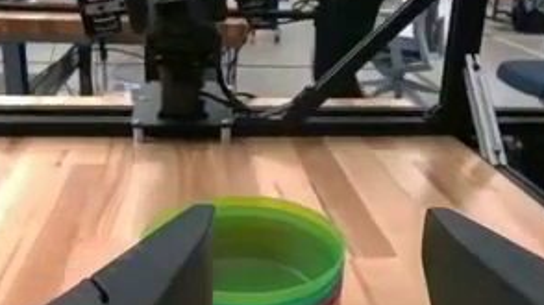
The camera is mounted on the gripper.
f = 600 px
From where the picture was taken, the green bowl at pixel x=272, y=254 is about 36.8cm away.
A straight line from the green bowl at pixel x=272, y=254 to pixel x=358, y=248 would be 16.2cm long.
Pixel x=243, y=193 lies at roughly 60.8cm from the camera.
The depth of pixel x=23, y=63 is 174.4cm.
